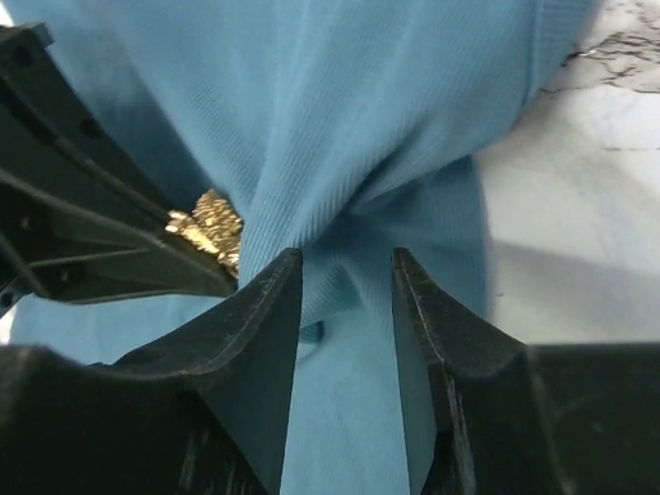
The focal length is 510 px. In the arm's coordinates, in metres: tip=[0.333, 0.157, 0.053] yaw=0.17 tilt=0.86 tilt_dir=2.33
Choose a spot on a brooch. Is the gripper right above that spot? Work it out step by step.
Brooch: at (209, 230)
Going straight down, the gripper lands at: (382, 242)
Gap right in the picture ≈ -0.062 m
Gap up in the picture ≈ 0.000 m
Picture right, in the arm's axes = (cos(yaw), sin(yaw)) = (cos(0.17), sin(0.17)) = (0.986, 0.169)
Picture up, in the arm's axes = (-sin(yaw), cos(yaw)) = (-0.169, 0.986)
Move = gap right × picture right + gap up × picture up = -0.062 × (0.986, 0.169) + 0.000 × (-0.169, 0.986) = (-0.061, -0.010) m
Target = tip + move = (0.333, 0.157) + (-0.061, -0.010) = (0.272, 0.147) m
Distance to move = √((-0.061)² + (-0.010)²) = 0.062 m
Lined up (within 0.02 m)? 0.062 ≥ 0.02, so no
